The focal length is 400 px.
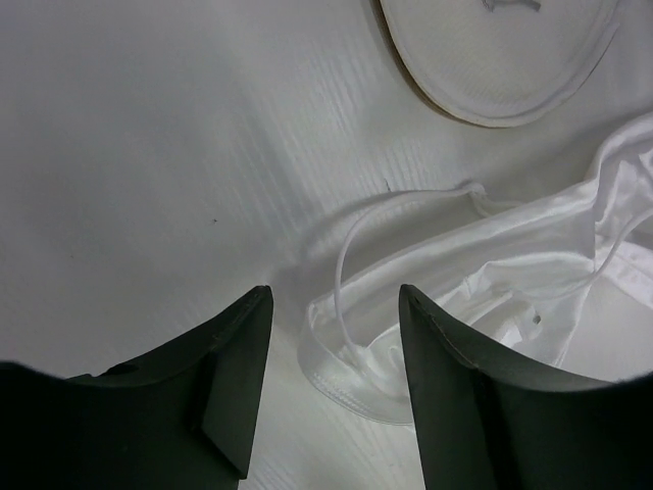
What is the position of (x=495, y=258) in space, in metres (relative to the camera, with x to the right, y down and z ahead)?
(0.079, 0.006, 0.191)

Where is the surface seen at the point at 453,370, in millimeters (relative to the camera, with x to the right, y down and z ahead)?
(24, 25, 79)

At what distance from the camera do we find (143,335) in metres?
0.18

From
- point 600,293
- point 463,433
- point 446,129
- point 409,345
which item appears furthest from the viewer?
point 600,293

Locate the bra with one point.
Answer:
(490,296)

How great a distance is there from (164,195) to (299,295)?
78 millimetres

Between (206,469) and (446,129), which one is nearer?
(206,469)

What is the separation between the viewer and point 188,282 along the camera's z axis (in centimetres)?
17.7

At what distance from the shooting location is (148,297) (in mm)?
172

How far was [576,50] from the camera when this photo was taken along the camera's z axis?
0.22 m

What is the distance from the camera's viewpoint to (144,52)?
0.15 meters

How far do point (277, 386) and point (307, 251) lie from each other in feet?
0.24

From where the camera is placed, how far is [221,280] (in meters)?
0.18

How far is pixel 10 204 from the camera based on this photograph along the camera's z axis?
0.477 feet

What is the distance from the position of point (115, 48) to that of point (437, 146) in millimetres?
148

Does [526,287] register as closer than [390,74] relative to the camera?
No

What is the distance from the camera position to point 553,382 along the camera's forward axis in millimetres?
63

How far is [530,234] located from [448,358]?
142mm

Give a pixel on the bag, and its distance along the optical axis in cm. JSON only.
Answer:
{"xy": [500, 61], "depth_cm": 20.5}
